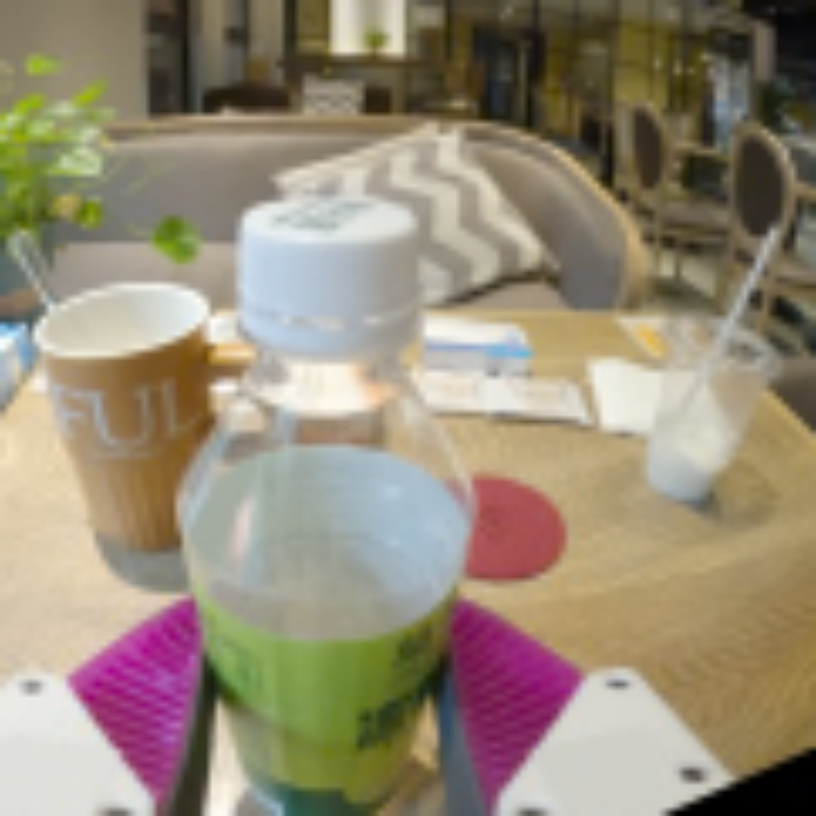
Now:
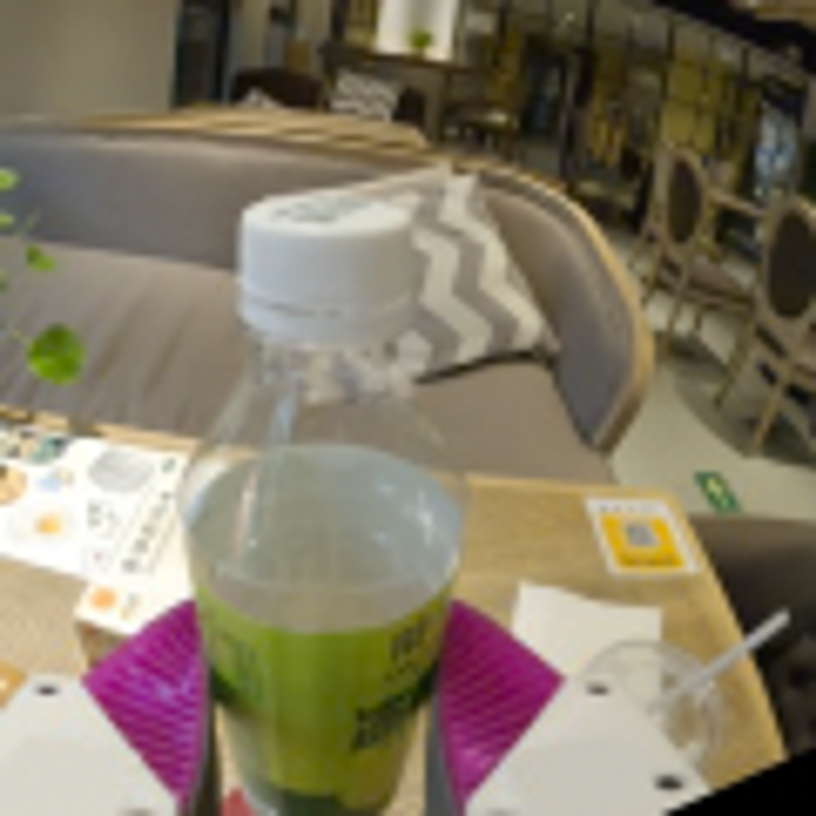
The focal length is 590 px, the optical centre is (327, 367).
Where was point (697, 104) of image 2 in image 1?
[649, 67]
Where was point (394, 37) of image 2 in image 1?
[349, 39]
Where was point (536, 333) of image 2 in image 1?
[537, 256]
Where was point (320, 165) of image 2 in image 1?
[318, 140]
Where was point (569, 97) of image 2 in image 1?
[523, 78]
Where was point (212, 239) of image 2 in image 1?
[230, 218]
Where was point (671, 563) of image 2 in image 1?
hidden
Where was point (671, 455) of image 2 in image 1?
hidden
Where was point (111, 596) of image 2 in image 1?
hidden
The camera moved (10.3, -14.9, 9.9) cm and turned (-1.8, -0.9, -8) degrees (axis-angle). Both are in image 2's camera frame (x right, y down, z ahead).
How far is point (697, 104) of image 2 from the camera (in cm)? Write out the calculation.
In image 1: (649, 67)
Lens distortion: too large to triangulate
Depth by eye ≈ 476.7 cm
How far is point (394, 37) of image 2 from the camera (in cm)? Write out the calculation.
In image 1: (349, 39)
Lens distortion: too large to triangulate
Depth by eye ≈ 429.7 cm
